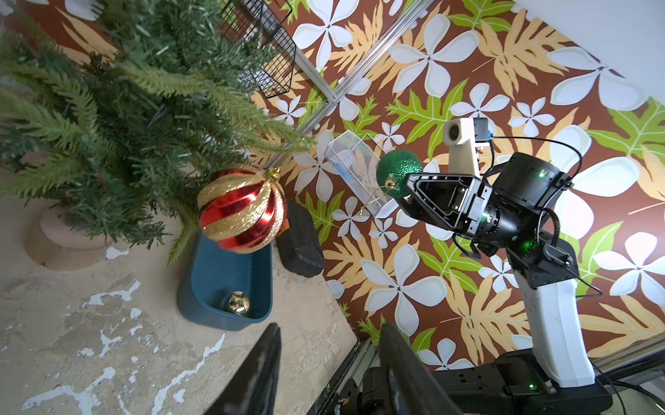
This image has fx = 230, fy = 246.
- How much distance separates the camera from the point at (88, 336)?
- around 29.1 centimeters
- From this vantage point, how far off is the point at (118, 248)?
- around 37.4 centimeters
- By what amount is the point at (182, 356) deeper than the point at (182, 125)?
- around 12.7 centimeters
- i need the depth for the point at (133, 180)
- around 22.4 centimeters
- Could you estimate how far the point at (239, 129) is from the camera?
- around 21.0 centimeters
